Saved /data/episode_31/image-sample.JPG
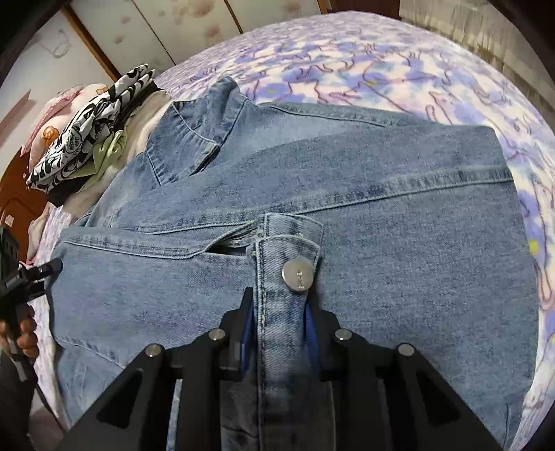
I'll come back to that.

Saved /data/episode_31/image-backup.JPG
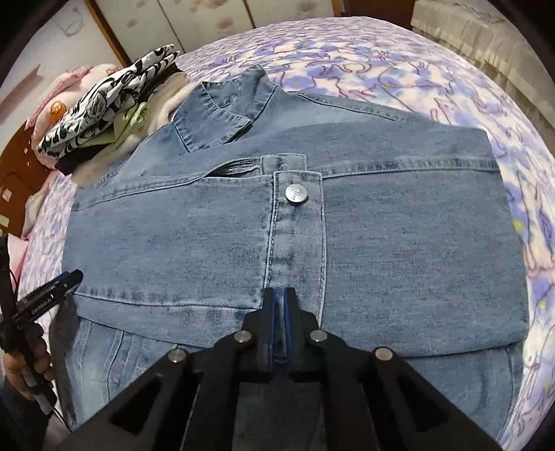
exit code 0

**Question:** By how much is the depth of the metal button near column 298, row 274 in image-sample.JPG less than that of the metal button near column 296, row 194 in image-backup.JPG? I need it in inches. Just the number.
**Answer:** 2.0

